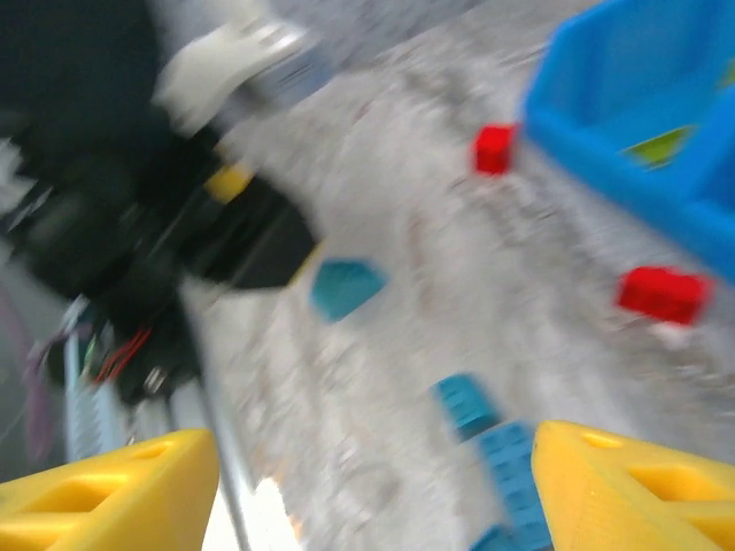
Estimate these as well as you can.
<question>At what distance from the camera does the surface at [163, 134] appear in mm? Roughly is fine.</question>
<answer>Approximately 196 millimeters.</answer>
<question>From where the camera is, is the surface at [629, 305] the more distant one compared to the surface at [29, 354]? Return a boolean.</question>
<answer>False</answer>
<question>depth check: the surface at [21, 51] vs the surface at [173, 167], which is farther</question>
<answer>The surface at [173, 167].</answer>
